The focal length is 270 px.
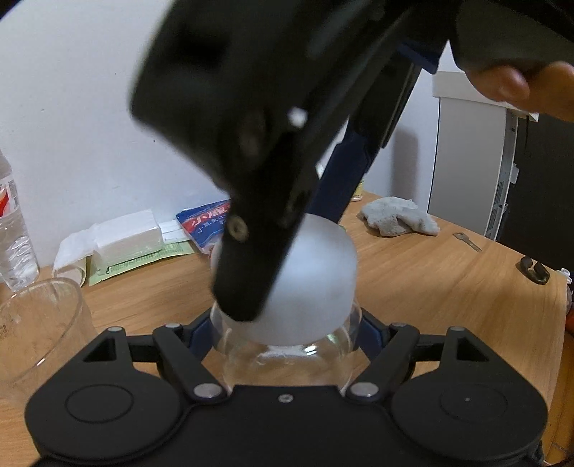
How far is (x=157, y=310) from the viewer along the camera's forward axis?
8.83 inches

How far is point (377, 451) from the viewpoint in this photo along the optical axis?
0.037 m

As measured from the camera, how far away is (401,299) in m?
0.237

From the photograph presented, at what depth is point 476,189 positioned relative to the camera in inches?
18.40

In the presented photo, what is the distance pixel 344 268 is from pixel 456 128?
0.570m

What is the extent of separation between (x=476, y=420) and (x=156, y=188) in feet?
1.392

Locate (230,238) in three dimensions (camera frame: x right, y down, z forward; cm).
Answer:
(-1.5, -0.2, 6.7)

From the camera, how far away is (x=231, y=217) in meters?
0.061

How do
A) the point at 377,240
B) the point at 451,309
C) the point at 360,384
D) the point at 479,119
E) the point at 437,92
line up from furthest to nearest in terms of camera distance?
the point at 437,92 → the point at 479,119 → the point at 377,240 → the point at 451,309 → the point at 360,384

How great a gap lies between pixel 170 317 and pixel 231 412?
7.64 inches

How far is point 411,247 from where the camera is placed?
0.324 meters

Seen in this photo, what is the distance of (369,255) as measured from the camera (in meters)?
0.309

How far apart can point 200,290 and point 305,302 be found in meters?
0.187

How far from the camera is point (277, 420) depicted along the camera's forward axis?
0.158 ft

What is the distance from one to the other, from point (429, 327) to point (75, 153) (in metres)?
0.466

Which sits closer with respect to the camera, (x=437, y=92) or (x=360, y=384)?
(x=360, y=384)

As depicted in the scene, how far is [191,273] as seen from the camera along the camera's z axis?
281 mm

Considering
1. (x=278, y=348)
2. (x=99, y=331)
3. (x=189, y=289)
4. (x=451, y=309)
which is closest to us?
(x=278, y=348)

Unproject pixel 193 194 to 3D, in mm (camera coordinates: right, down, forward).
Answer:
(-153, -80, 404)

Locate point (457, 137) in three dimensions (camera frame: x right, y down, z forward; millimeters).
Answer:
(370, -238, 471)

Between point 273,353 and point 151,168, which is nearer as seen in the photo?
point 273,353

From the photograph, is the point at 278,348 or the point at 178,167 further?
the point at 178,167

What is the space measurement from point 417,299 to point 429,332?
4.6 cm
